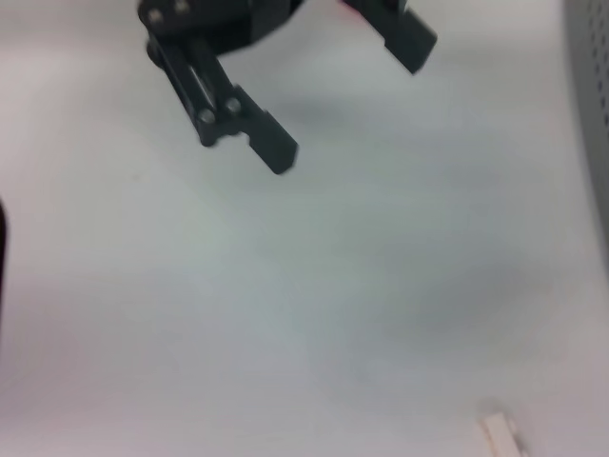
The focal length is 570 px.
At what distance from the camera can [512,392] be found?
0.292m

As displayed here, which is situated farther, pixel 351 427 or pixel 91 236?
pixel 91 236

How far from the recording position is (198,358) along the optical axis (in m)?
0.301

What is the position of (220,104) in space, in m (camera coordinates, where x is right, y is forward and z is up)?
(-0.031, 0.200, 0.044)

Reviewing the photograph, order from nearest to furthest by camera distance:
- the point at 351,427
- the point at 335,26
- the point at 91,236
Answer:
1. the point at 351,427
2. the point at 91,236
3. the point at 335,26

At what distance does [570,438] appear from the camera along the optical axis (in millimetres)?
283

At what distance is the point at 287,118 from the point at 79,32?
156 mm

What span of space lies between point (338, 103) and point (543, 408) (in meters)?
0.208

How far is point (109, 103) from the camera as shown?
363mm

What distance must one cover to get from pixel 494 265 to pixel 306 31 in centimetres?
19.4

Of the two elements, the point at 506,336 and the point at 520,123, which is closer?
the point at 506,336

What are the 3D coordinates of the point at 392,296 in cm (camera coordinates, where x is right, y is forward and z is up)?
(4.4, 31.2, -3.6)

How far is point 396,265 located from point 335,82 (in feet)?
0.419

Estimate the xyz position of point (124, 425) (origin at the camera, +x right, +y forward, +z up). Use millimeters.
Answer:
(-93, 289, -97)

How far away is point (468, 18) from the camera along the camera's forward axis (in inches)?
15.11

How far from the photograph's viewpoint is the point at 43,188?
341 mm

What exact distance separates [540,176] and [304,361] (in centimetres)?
17.3

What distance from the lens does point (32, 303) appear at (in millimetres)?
314

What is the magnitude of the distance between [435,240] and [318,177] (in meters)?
0.077

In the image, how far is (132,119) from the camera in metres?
0.358

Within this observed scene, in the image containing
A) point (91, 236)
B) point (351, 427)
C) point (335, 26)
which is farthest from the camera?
point (335, 26)

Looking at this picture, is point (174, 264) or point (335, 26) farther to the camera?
point (335, 26)

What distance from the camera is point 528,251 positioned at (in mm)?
321
